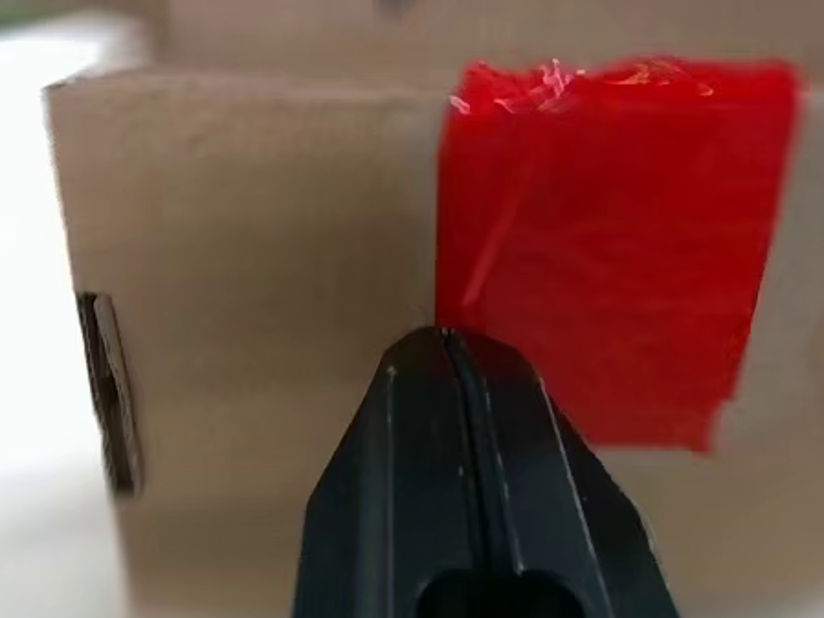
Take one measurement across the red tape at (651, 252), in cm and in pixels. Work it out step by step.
Actual size ≈ 4.4 cm
Opposite edges: (438, 240), (766, 259)
Size in the image = √((766 - 438)² + (259 - 240)²) = 329 px
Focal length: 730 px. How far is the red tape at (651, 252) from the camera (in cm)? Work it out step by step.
Depth = focal length × actual size / size in the image = 730 × 4.4 / 329 = 9.8 cm
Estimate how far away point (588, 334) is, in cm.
9.8
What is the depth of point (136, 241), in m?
0.093
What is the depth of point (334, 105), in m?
0.088
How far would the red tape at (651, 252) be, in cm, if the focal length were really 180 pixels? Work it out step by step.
Depth = focal length × actual size / size in the image = 180 × 4.4 / 329 = 2.4 cm
